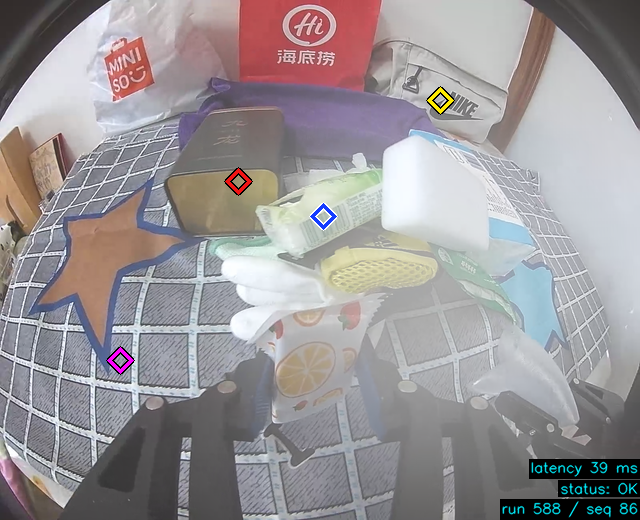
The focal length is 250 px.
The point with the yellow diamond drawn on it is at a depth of 33.9 cm.
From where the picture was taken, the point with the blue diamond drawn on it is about 11.9 cm away.
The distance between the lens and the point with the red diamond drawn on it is 14.1 cm.
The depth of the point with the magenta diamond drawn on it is 11.8 cm.
